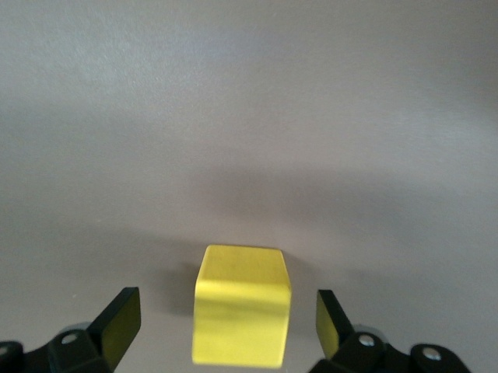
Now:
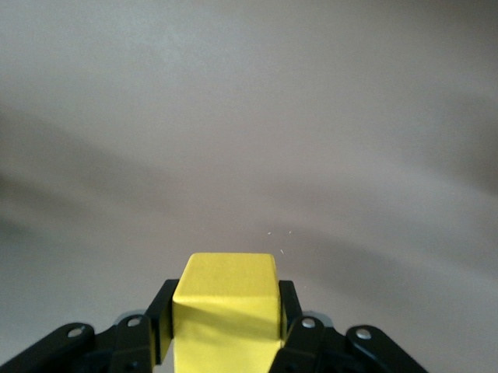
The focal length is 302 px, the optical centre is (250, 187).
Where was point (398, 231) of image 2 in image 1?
[442, 246]
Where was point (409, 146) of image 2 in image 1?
[441, 77]
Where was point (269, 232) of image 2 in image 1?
hidden
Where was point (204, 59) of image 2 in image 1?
out of view
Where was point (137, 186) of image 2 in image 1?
out of view
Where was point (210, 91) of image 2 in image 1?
[19, 21]
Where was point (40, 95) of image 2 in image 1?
out of view
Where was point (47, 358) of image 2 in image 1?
on the gripper
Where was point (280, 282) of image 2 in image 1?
on the gripper
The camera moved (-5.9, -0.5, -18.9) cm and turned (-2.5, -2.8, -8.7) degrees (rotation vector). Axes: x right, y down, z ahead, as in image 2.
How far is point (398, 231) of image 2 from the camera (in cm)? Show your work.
In image 1: (442, 246)
Lens distortion: small
Without the rotation = (442, 246) rotated by (2.5, 2.8, 8.7) degrees = (451, 264)
Parallax in x = 451 - 398 = 53 px
Pixels from centre = 451 - 250 = 201 px
Depth = (focal length × move right - pixels from centre × move ahead) / parallax = (302 × (-5.9) - 201 × (-18.9)) / 53 = (-1781.8 - (-3798.9)) / 53 = 2017.1 / 53 = 38.1 cm
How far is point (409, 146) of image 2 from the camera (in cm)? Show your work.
In image 1: (441, 77)
Lens distortion: small
Without the rotation = (441, 77) rotated by (2.5, 2.8, 8.7) degrees = (482, 91)
Parallax in x = 482 - 409 = 73 px
Pixels from centre = 482 - 250 = 232 px
Depth = (focal length × move right - pixels from centre × move ahead) / parallax = (302 × (-5.9) - 232 × (-18.9)) / 73 = (-1781.8 - (-4384.8)) / 73 = 2603 / 73 = 35.7 cm
